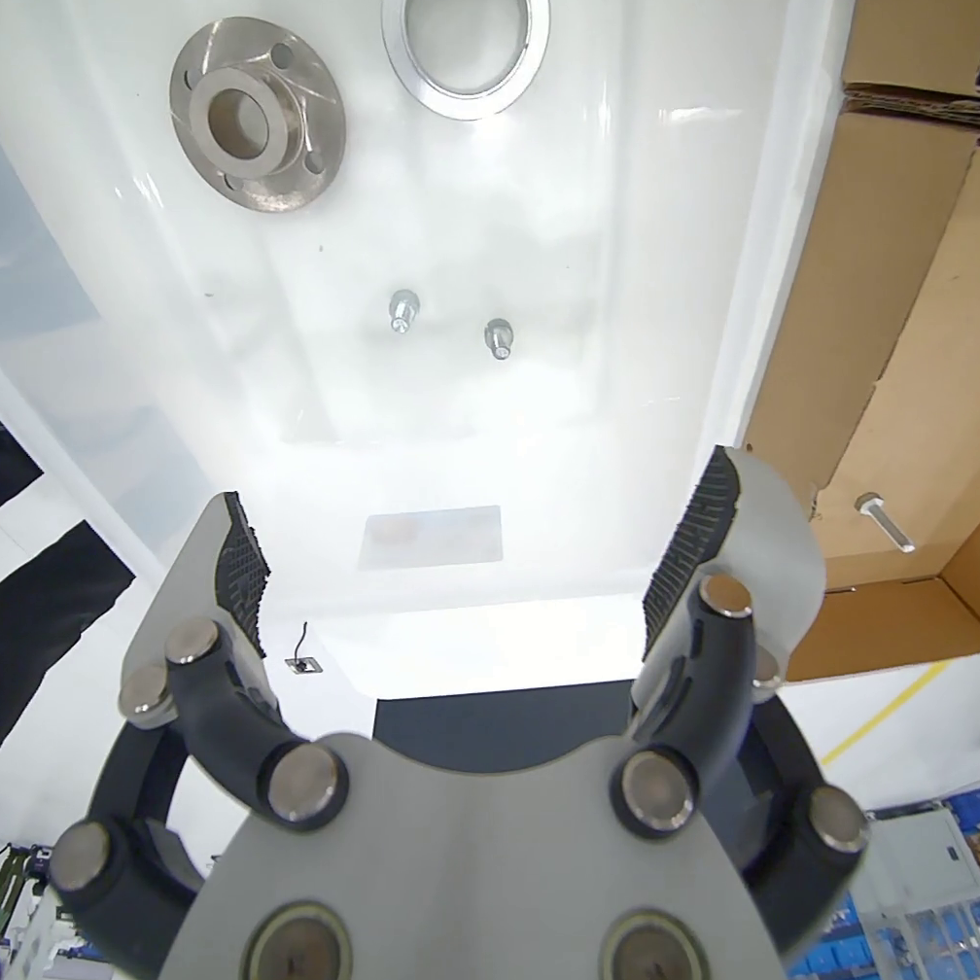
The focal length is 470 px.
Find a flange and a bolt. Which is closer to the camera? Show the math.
Flange: at (256, 133), depth ~ 14.5 cm
Bolt: at (882, 521), depth ~ 27.2 cm
Depths: 14.5 < 27.2
Answer: flange
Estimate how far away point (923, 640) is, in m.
0.311
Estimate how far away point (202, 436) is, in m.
0.241
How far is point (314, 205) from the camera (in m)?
0.174
